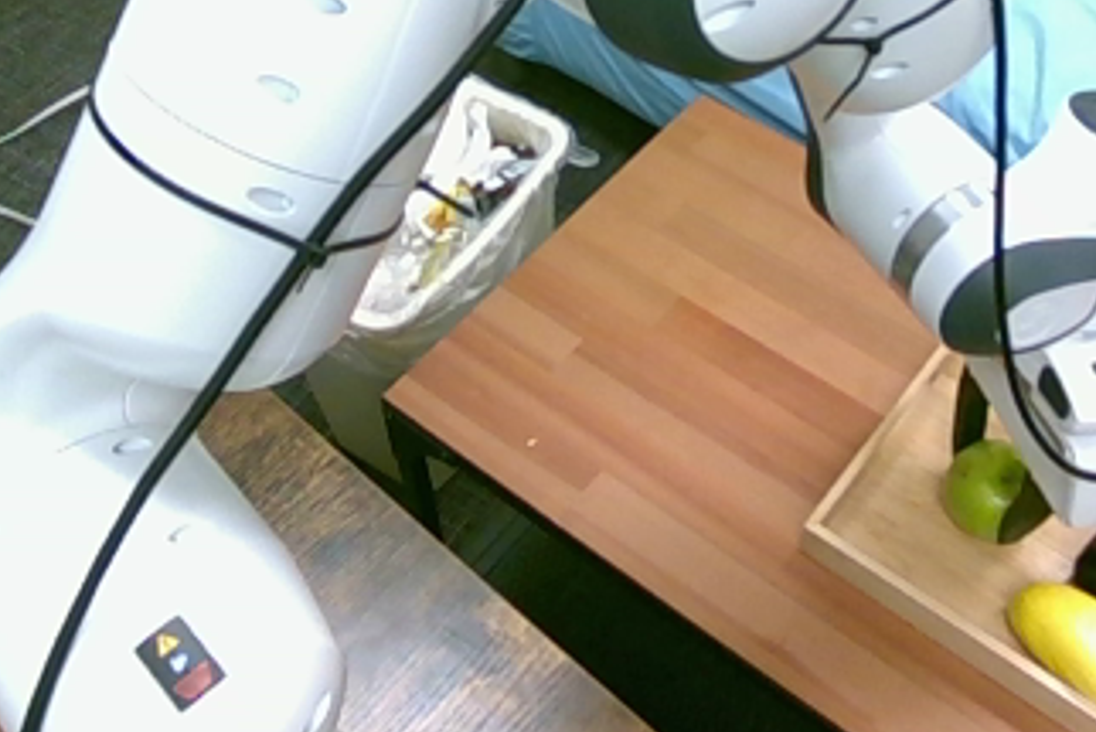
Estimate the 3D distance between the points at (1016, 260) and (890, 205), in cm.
8.0
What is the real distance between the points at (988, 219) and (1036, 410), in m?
0.195
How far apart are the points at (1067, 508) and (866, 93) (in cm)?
38.2
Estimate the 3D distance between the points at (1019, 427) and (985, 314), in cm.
19.5
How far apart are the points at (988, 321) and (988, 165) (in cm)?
9.4
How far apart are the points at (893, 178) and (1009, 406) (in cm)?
22.3
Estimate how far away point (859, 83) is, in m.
0.572
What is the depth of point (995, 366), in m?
0.902
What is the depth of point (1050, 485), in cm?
84.1
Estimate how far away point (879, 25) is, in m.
0.533
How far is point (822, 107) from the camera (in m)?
0.736
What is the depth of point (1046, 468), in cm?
84.4
